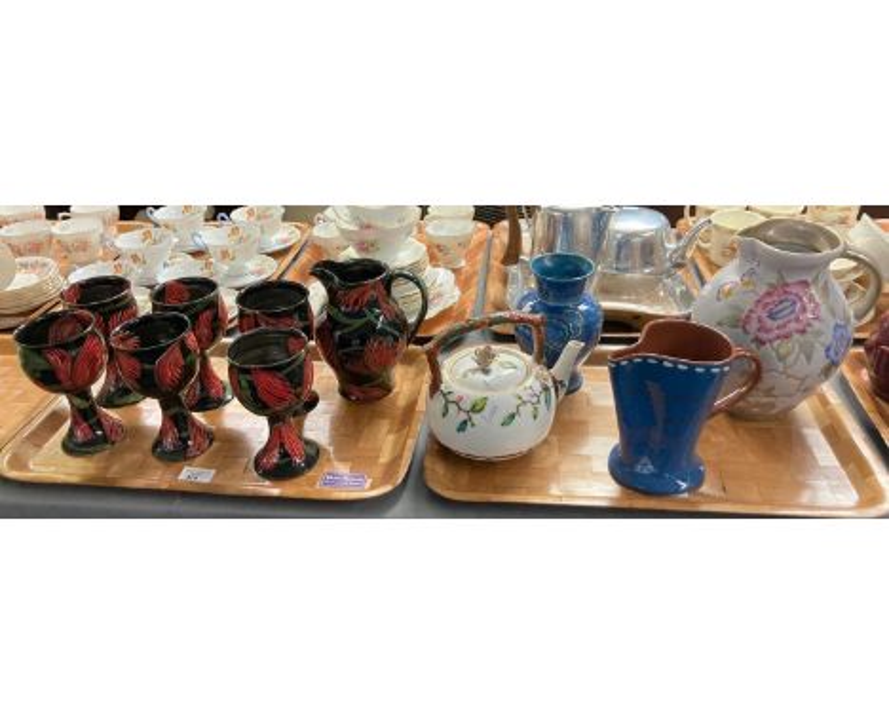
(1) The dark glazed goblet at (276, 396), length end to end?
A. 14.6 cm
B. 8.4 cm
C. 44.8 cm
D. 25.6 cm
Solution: A
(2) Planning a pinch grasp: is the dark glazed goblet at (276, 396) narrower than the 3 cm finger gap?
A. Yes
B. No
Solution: B
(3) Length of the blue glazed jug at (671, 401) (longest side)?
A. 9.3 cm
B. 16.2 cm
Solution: B
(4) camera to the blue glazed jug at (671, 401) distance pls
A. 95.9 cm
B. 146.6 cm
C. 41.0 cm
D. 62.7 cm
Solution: A
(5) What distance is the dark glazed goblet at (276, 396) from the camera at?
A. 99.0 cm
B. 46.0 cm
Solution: A
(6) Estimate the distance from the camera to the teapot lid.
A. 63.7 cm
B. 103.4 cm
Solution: B
